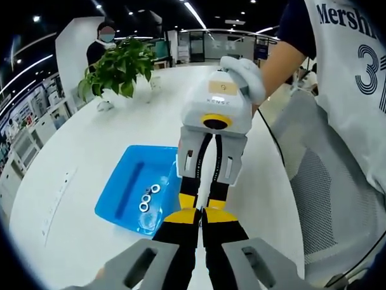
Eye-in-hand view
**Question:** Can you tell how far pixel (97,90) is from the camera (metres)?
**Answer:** 0.467

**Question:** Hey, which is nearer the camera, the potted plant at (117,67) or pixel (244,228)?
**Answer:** pixel (244,228)

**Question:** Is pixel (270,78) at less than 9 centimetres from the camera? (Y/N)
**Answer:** N

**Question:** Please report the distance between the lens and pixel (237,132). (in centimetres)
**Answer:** 13.9

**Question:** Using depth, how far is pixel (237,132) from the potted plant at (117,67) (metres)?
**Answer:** 0.500

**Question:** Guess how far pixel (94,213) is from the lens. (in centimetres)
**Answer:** 19.8

